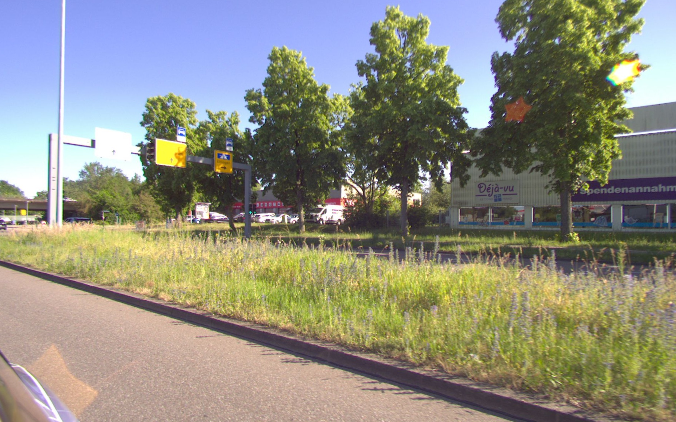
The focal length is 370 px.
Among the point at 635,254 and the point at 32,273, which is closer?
the point at 32,273

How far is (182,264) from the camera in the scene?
26.5ft

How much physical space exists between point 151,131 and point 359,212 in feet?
84.9

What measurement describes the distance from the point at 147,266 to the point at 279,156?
23062 mm

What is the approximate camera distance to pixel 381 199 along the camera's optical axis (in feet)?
141

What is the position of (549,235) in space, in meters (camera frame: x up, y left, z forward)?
(-1.67, -14.68, 25.68)

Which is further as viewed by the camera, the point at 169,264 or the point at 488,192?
the point at 488,192

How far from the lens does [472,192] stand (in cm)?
3230

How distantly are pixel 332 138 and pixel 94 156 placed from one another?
18547 mm

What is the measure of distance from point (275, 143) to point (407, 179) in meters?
11.2

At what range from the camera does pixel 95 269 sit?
861 centimetres

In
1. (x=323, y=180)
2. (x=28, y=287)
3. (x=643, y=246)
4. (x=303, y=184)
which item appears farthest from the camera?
(x=303, y=184)

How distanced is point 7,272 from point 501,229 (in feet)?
101

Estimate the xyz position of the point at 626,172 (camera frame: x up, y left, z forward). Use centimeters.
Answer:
(264, -2021, 2594)

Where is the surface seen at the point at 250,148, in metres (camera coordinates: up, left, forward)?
(5.58, 8.00, 33.68)

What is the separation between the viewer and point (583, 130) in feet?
72.5

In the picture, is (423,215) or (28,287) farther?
(423,215)

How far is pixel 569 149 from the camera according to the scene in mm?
20002

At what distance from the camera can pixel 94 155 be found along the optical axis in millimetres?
21013

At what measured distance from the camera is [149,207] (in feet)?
210

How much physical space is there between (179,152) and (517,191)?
2593cm

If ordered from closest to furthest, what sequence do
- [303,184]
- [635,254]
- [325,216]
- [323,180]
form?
[635,254] < [323,180] < [303,184] < [325,216]

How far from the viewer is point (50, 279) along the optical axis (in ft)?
28.3
